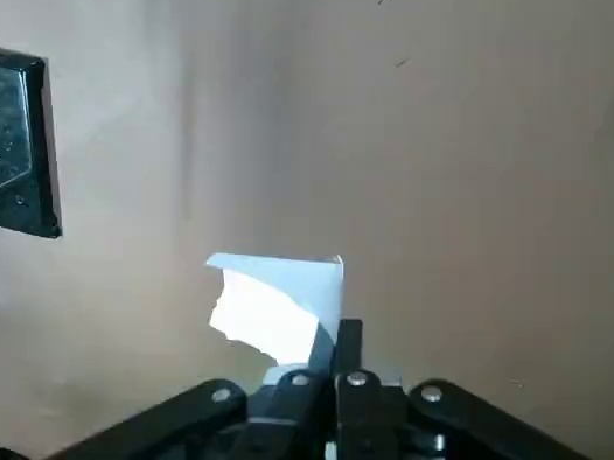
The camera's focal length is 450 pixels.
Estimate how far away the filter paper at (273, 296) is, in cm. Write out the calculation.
True size ~ 3.6 cm
Endpoints: (271, 356), (275, 258)
Apparent size = sqrt((275 - 271)**2 + (356 - 258)**2) = 98 px
Depth = focal length * true size / apparent size = 450 * 3.6 / 98 = 16.5 cm
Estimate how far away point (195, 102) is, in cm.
43.4
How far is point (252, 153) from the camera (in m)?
0.45
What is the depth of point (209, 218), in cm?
49.0
